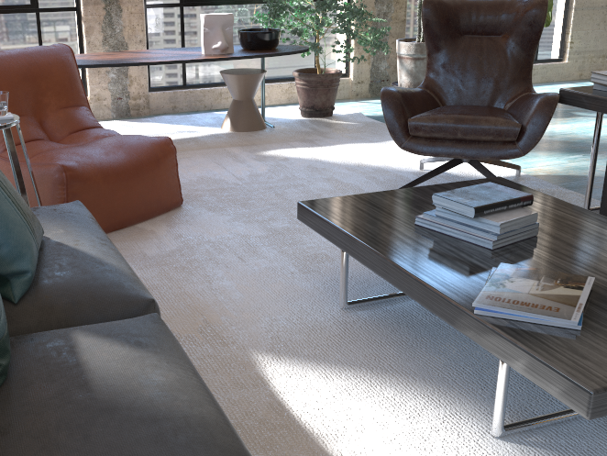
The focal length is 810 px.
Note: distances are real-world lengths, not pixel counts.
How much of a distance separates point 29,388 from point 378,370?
1.16 meters

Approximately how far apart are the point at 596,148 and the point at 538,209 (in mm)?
1081

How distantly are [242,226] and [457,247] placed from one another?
137 cm

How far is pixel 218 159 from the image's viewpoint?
16.1ft

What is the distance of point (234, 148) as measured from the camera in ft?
16.9

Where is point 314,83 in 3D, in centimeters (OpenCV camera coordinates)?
(8, -106, 602)

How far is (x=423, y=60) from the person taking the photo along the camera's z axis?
652cm

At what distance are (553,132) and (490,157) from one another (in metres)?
2.02

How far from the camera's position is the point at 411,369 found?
8.00ft

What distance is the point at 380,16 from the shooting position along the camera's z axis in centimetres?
690

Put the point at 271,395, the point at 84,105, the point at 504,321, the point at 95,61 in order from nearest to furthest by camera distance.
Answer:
1. the point at 504,321
2. the point at 271,395
3. the point at 84,105
4. the point at 95,61

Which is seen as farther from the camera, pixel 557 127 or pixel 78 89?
pixel 557 127

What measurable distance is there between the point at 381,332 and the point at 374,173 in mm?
2057

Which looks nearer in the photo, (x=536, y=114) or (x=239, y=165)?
(x=536, y=114)

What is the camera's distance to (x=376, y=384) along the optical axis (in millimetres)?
2346

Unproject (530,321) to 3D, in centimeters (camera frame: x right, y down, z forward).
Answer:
(56, 23, 205)

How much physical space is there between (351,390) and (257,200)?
6.36ft

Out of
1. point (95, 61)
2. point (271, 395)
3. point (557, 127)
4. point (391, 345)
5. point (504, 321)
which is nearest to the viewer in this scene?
point (504, 321)

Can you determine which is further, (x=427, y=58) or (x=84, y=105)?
(x=427, y=58)

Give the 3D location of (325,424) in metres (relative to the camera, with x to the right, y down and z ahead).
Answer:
(0.06, 0.52, 2.15)

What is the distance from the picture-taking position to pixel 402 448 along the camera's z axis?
2.06 metres

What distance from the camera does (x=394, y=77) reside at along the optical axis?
7132 millimetres

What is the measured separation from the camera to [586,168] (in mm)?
4794
